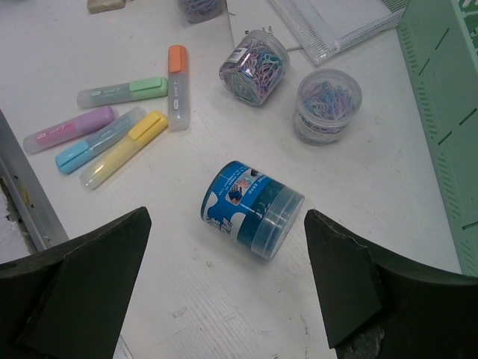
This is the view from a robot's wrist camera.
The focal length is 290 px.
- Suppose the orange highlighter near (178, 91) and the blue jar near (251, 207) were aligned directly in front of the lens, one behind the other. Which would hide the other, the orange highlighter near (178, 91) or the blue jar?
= the blue jar
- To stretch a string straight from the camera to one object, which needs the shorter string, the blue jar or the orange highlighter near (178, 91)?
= the blue jar
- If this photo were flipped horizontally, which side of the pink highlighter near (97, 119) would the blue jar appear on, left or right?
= left
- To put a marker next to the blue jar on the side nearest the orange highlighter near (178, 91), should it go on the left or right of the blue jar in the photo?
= left
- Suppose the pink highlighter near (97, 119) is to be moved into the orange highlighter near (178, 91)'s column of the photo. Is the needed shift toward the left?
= no
